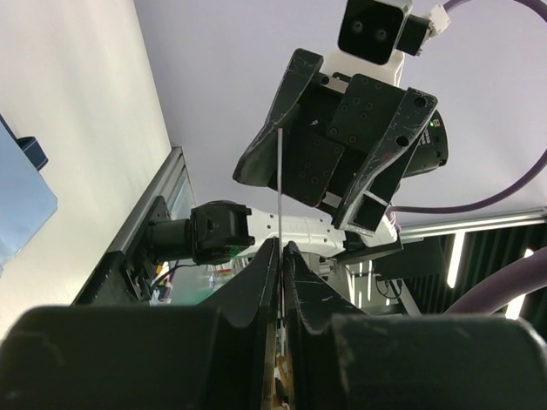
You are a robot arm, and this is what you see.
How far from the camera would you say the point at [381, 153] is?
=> 19.8 centimeters
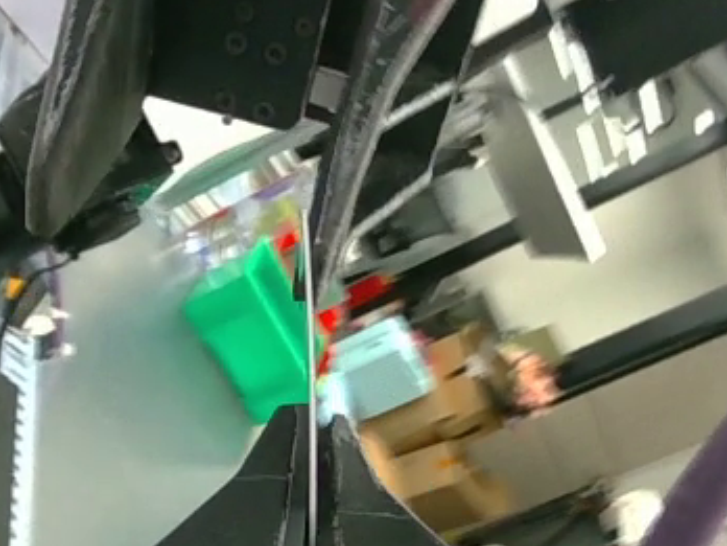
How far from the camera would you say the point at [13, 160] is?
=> 44.1 centimeters
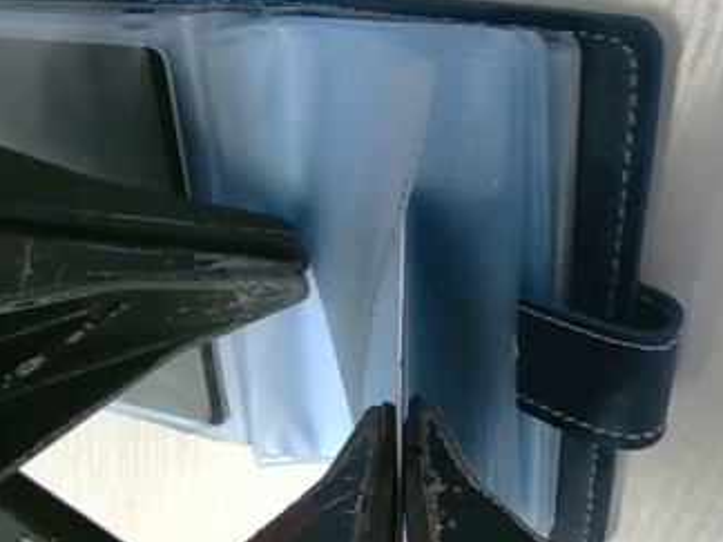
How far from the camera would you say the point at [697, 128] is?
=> 12.6 centimeters
